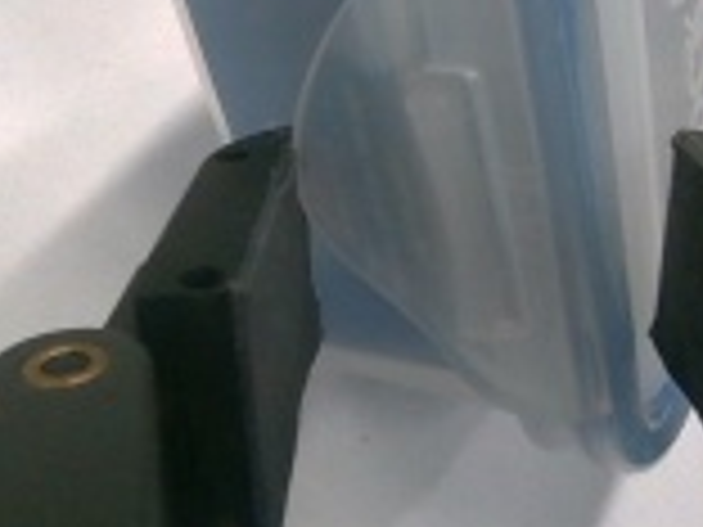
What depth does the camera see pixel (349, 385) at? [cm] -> About 14.0 centimetres from the camera.
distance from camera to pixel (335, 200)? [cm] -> It's about 10.8 centimetres away.
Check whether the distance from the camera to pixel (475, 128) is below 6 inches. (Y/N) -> Y
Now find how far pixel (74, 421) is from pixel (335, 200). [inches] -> Straight line: 1.8 inches.
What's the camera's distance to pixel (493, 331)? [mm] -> Estimated at 107 millimetres.
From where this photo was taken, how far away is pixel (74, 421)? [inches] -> Depth: 2.7 inches.
